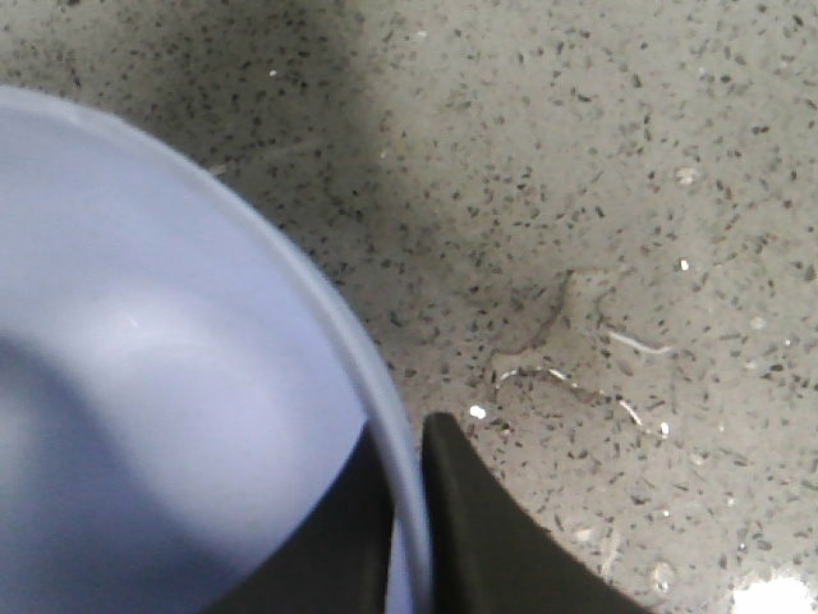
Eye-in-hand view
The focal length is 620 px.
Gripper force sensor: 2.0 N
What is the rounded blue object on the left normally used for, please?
It looks like a bowl, which is normally used for holding or serving food.
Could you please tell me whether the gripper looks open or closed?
The gripper looks nearly closed, with its dark fingertips close together on either side of the blue rim.
Tell me how to nudge the arm so it's aiming right at the light blue bowl at (154, 383). Measure in centimetres. Number only. Positive means left and down.
+5.9, -0.2
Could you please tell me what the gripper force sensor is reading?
It reads 2.0 N.
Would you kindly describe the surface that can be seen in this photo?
It is a hard, shiny grey surface covered in small dark speckles.
